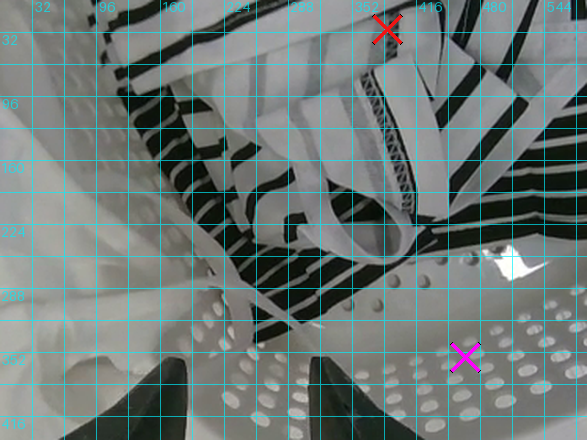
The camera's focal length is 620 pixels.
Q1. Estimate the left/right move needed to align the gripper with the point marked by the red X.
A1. 42 mm to the right

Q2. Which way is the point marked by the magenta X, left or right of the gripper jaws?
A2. right

